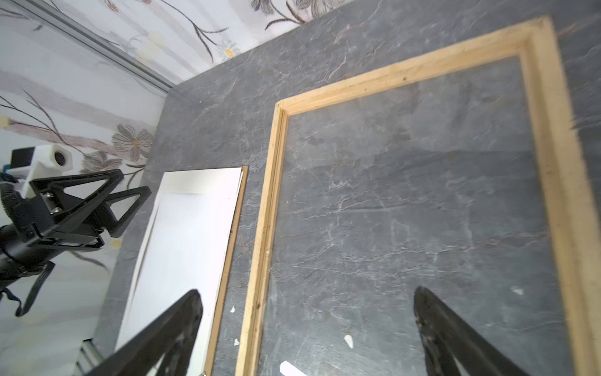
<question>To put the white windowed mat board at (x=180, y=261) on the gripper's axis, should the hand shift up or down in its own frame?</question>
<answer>down</answer>
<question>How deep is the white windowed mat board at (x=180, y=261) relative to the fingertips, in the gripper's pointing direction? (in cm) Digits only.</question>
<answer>25.7</answer>
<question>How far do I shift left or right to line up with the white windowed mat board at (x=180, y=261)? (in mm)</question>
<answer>left by 255</answer>
